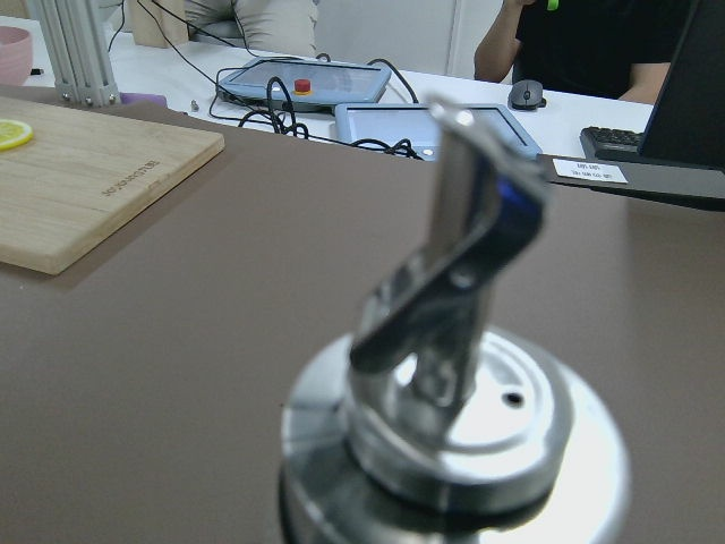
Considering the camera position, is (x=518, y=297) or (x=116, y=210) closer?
(x=518, y=297)

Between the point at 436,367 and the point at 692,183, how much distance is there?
604mm

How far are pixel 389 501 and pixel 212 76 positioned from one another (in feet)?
3.622

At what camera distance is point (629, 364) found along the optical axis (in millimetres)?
320

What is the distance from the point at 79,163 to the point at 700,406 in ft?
1.667

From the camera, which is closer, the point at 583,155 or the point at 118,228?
the point at 118,228

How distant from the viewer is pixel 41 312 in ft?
1.091

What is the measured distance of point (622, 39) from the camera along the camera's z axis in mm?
1257

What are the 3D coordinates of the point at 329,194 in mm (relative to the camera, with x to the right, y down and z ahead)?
(-32, -69, 476)

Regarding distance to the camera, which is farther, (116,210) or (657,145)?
(657,145)

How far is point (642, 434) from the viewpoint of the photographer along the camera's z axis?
0.912 feet

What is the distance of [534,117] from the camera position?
0.971 m

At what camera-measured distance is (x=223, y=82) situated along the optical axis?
0.972 meters

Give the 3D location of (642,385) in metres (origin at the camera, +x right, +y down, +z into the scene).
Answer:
(0.163, 0.068, 0.306)

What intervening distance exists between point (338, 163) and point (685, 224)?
32.4cm

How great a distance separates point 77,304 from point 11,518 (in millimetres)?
147

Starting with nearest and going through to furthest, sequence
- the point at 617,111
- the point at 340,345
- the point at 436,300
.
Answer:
the point at 436,300, the point at 340,345, the point at 617,111

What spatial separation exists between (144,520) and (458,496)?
0.155 m

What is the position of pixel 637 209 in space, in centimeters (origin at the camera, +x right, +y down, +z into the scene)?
(25.1, -5.6, 48.0)

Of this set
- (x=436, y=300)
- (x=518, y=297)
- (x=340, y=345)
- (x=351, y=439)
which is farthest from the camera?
(x=518, y=297)

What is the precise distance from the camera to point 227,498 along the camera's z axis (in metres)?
0.237

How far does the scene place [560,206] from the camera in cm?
47.6

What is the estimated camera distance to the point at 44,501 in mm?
232
